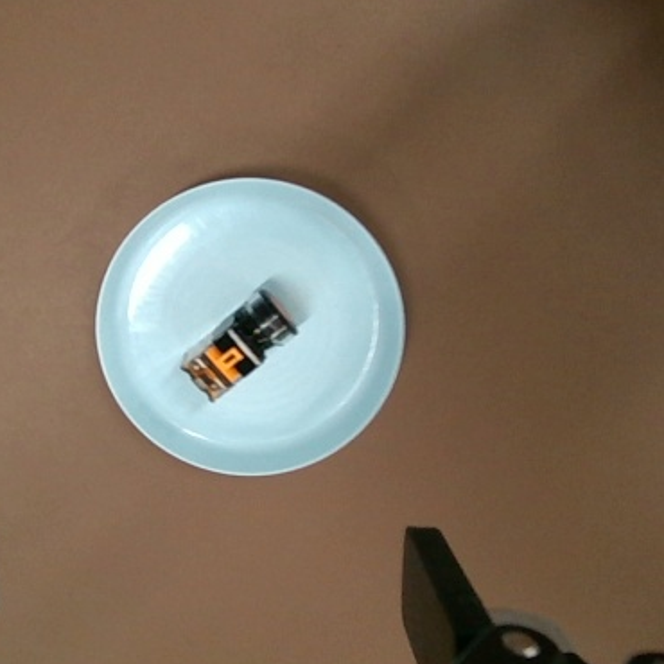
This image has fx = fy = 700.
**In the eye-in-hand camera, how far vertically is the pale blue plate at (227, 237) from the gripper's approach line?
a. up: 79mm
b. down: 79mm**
a

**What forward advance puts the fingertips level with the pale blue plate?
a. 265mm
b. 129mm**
a

